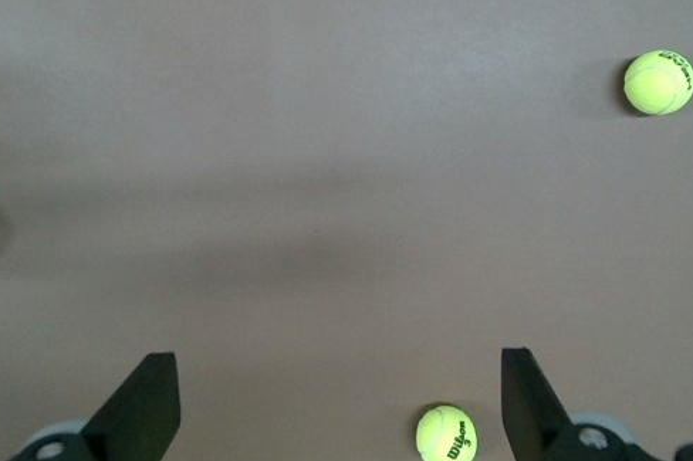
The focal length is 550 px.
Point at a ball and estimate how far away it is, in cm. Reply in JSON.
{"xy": [659, 85], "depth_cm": 54.6}
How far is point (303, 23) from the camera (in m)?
0.602
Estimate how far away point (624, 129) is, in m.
0.606
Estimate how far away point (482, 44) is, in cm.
60.1
